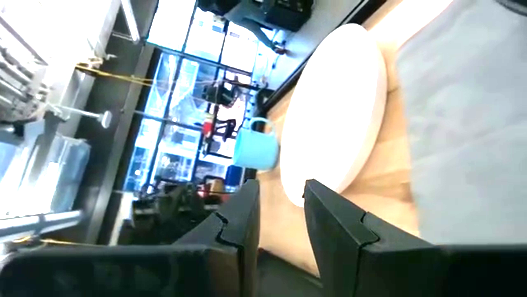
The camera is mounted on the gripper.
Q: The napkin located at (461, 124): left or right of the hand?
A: Right.
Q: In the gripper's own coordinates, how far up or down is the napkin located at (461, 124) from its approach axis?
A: Up 2 millimeters.
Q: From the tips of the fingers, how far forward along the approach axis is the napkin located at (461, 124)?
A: About 98 millimeters.
